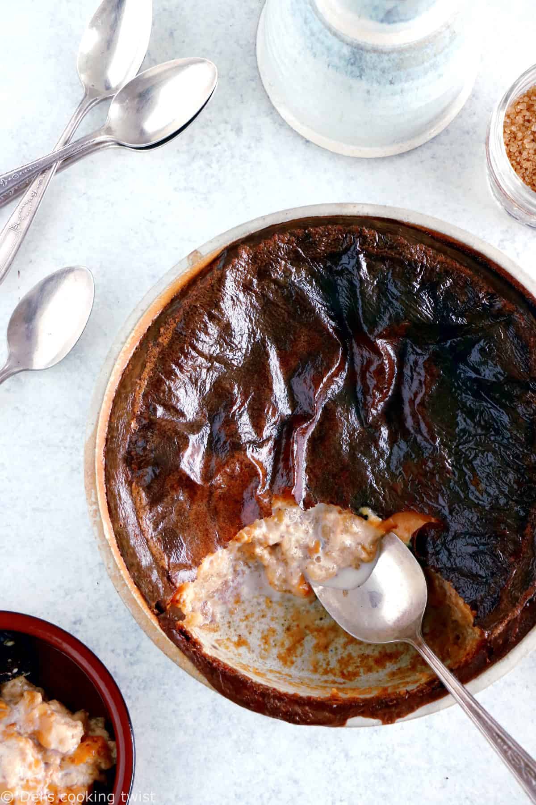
The surface at (501, 273) lies at a distance from the spoon bowl @ (381, 597) of about 14.5 cm.
From the viewpoint of this photo, the spoon bowl @ (381, 597) is 46.1 cm away.
The distance separating the surface at (332, 536) and the surface at (509, 184) is roughly 16.7 cm.
Relative to the camera, the surface at (160, 195) sits at a depth of 47.4 cm.
